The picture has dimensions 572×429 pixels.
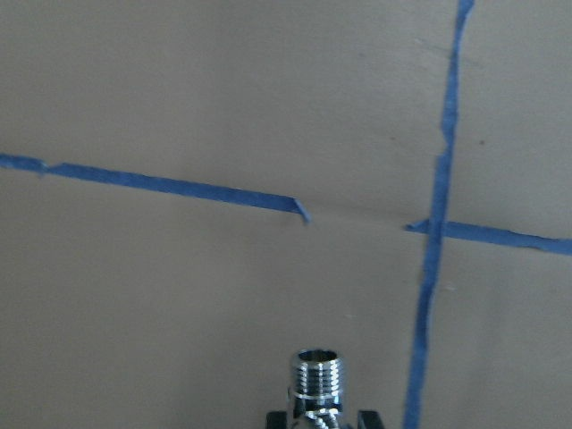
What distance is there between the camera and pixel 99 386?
278 millimetres

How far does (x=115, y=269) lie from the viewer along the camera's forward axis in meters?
0.28

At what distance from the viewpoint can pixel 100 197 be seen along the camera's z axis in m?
0.29

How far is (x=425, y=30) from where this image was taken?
27.2cm

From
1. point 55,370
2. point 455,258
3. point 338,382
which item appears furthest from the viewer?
point 55,370

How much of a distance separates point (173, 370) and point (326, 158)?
17.3 cm

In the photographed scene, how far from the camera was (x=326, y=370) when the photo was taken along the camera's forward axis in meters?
0.15

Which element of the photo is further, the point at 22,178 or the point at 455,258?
the point at 22,178

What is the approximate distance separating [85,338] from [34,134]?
14.9cm

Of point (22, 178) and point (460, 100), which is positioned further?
point (22, 178)

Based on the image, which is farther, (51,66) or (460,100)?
(51,66)

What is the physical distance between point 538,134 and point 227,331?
9.27 inches

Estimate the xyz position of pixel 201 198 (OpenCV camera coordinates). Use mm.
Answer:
(-58, -10, 279)

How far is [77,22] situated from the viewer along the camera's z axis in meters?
0.30

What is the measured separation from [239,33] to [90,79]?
0.364 ft

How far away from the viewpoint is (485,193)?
0.26m

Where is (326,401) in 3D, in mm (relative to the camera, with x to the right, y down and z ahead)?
(14, 68, 149)

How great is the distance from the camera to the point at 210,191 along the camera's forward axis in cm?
27.9

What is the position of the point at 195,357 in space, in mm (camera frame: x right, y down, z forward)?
(-61, 95, 272)

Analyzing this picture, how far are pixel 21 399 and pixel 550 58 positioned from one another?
0.42 m

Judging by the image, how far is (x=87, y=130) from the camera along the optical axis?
0.29 meters

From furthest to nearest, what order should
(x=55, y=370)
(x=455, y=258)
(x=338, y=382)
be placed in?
1. (x=55, y=370)
2. (x=455, y=258)
3. (x=338, y=382)

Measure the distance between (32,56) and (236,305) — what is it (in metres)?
0.23
